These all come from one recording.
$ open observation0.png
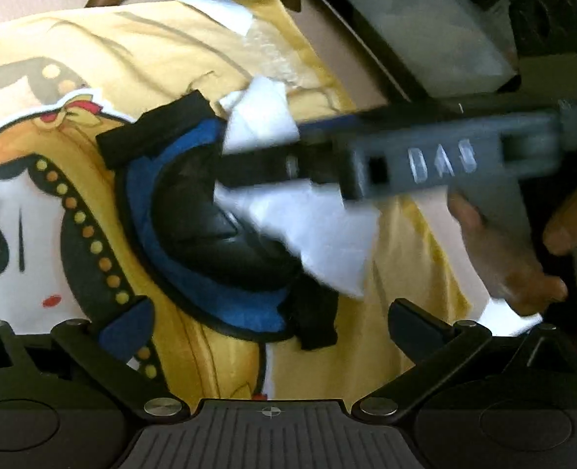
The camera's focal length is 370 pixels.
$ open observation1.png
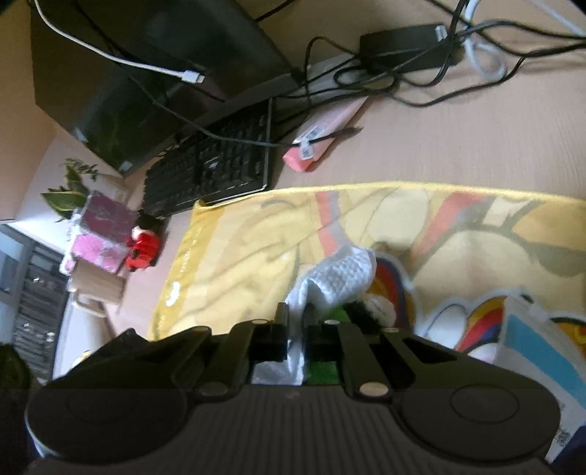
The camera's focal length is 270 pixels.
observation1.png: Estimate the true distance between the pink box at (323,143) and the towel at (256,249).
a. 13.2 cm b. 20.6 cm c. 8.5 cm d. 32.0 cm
a. 13.2 cm

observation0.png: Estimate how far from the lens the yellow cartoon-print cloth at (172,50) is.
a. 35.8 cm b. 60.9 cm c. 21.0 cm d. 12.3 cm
c. 21.0 cm

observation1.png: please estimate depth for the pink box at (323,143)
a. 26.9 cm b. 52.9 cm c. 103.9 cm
a. 26.9 cm

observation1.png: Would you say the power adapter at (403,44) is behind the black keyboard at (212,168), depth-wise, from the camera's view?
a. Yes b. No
b. No

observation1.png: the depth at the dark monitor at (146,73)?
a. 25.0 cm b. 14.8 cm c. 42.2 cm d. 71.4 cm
a. 25.0 cm

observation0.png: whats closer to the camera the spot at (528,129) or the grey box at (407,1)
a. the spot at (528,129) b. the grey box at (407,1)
a. the spot at (528,129)

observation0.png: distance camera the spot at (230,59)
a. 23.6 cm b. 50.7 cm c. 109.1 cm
a. 23.6 cm

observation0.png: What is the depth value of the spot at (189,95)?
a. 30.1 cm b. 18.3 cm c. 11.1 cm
b. 18.3 cm

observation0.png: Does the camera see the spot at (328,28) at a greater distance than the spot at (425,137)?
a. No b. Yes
b. Yes

